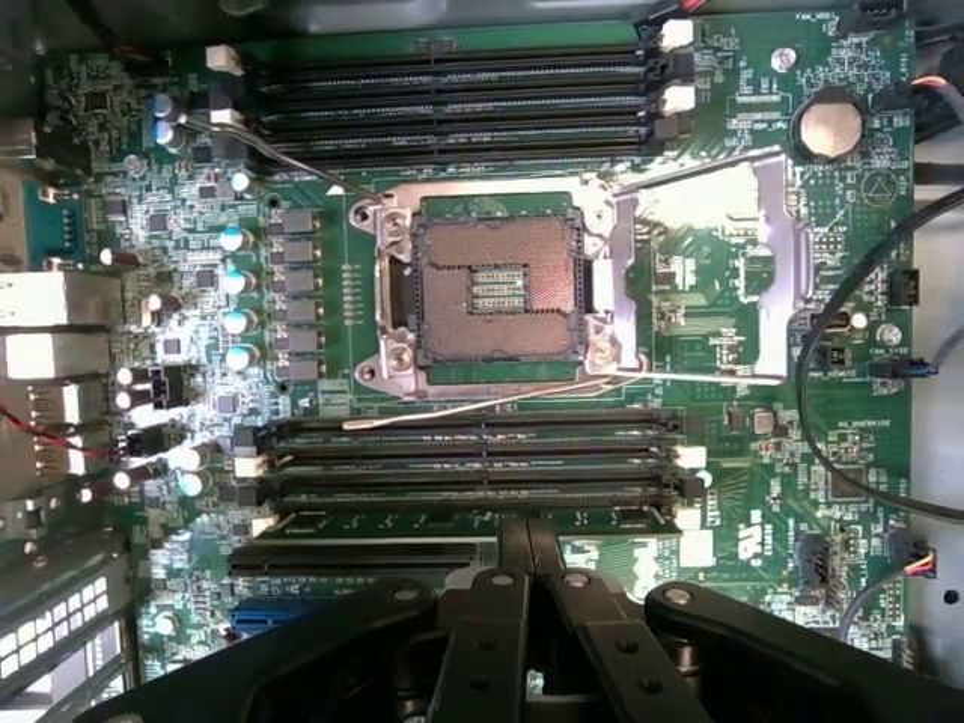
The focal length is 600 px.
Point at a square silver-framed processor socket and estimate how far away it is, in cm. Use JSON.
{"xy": [497, 288], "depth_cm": 20.8}
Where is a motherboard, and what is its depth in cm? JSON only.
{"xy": [723, 288], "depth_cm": 20.7}
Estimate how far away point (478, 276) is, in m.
0.209
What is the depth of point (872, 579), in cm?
21.2
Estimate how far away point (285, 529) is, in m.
0.199
